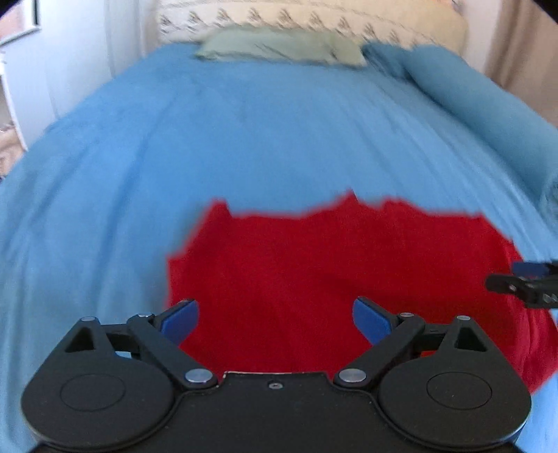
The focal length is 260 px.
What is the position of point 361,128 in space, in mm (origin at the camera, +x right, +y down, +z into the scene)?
(163, -213, 439)

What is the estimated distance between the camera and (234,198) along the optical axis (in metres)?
0.28

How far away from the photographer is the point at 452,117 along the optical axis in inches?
23.63

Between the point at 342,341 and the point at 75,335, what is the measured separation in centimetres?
17.3

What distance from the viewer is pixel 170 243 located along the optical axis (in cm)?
23.2

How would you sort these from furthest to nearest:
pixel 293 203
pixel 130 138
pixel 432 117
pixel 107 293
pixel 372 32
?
pixel 372 32, pixel 432 117, pixel 130 138, pixel 293 203, pixel 107 293

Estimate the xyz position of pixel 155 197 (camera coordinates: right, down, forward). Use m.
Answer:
(-0.136, -0.050, 0.270)

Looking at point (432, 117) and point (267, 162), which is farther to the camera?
point (432, 117)

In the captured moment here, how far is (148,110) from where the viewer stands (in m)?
0.42

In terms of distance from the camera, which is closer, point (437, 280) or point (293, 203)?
point (437, 280)

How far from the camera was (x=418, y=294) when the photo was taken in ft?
0.70

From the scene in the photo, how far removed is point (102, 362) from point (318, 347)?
0.15 meters

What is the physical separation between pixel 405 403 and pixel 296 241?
0.664 feet

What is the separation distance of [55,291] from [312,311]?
238 mm

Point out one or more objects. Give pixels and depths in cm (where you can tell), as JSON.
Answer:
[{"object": "patterned cream headboard", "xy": [314, 17]}, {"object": "pale green pillow", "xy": [279, 46], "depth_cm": 76.0}, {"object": "blue bedspread", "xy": [243, 139], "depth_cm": 36.7}, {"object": "red cloth", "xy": [314, 271], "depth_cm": 22.3}]

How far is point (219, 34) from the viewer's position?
746mm

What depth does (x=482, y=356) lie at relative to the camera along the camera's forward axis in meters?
0.06

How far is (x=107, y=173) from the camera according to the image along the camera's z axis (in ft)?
0.95
